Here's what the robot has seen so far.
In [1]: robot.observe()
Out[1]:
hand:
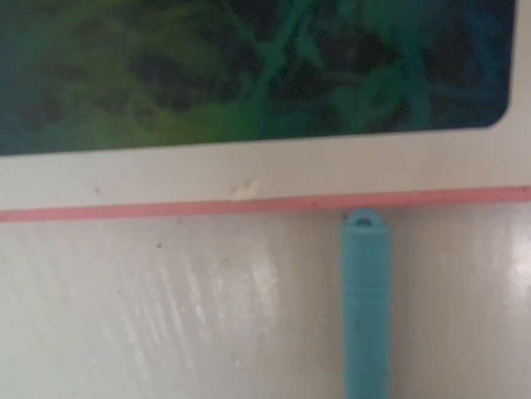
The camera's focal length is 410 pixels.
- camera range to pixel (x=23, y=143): 3 in
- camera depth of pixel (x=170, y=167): 3 in
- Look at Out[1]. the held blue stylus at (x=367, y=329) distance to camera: 3 in
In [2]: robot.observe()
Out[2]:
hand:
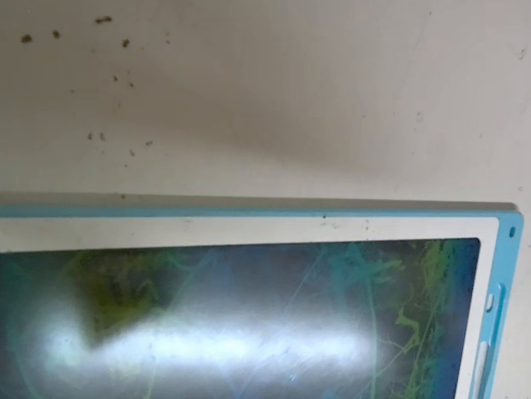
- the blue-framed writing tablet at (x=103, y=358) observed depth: 6 in
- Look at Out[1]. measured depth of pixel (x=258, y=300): 3 in
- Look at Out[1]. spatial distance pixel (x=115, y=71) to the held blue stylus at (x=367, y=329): 2 in
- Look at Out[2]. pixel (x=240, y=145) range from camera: 6 in
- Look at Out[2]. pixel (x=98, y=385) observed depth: 6 in
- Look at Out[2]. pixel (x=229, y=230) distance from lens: 6 in
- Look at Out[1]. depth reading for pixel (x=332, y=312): 3 in
